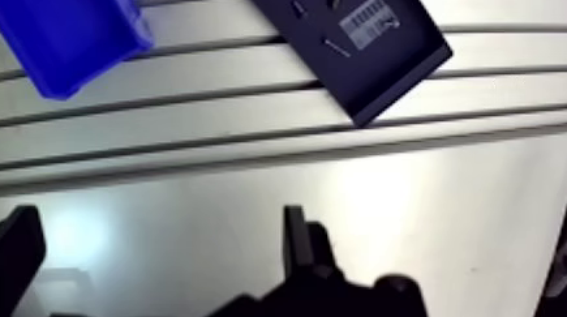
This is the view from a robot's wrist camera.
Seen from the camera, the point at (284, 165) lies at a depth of 52.3 centimetres.
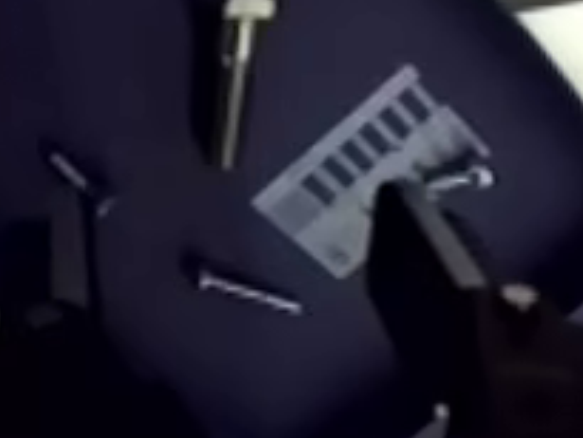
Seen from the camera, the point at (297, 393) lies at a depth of 29.9 centimetres.
